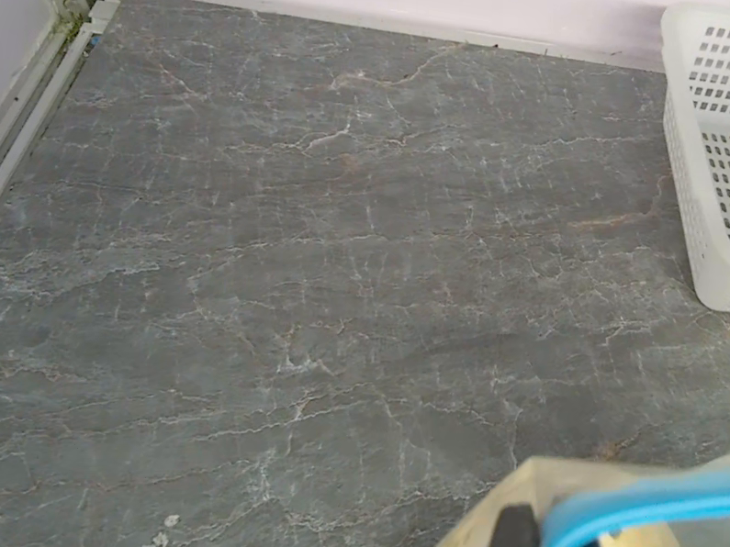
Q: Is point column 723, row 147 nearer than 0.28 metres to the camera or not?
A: nope
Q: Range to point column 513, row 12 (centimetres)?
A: 58.6 centimetres
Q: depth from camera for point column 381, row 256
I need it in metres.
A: 0.472 metres
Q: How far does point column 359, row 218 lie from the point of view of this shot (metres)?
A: 0.487 metres
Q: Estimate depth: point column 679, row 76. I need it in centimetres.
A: 42.3 centimetres
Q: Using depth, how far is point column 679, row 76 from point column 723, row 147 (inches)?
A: 5.2 inches
